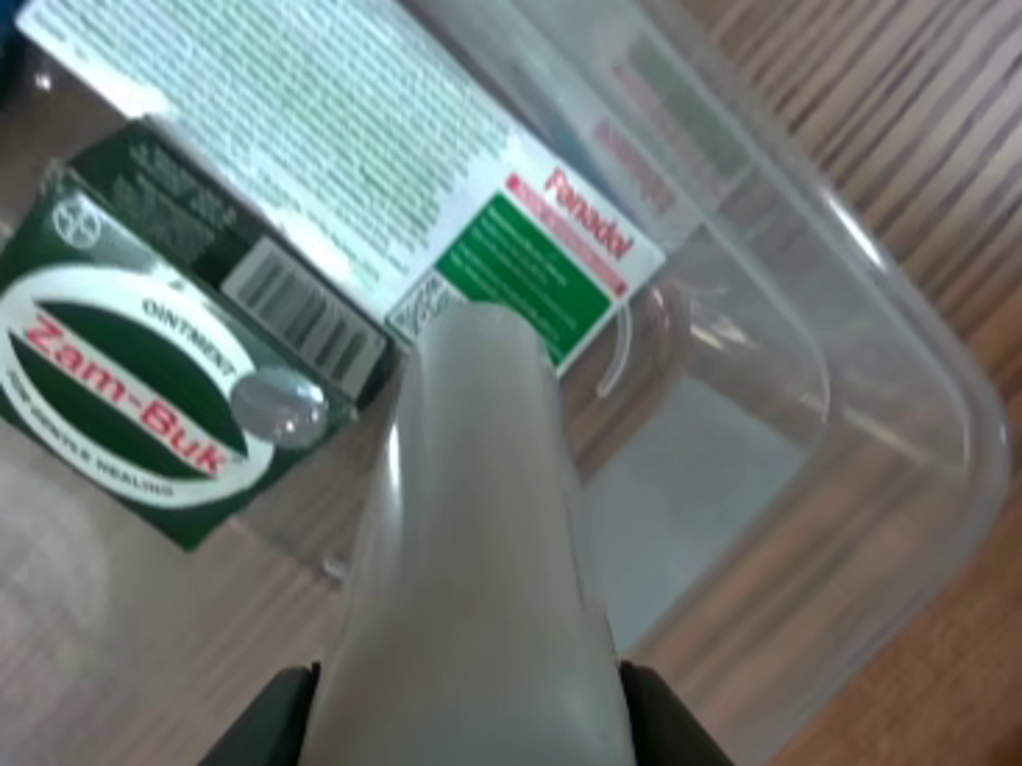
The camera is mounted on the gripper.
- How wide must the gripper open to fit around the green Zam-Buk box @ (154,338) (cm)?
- About 6.3 centimeters
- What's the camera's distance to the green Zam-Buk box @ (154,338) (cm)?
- About 16.3 centimeters
